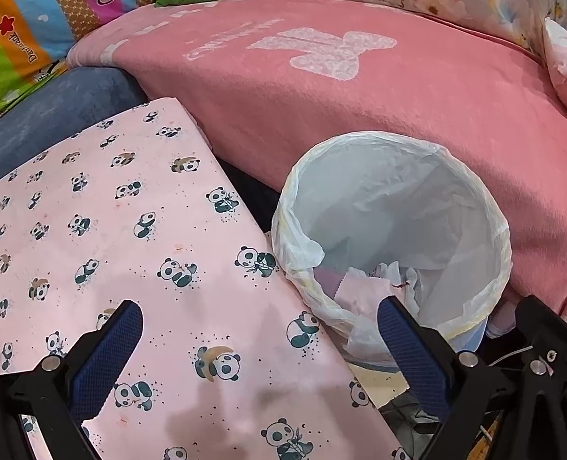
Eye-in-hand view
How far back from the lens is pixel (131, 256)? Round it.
25 centimetres.
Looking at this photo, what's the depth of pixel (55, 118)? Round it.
50 centimetres.
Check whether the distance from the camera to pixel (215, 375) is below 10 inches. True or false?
True.
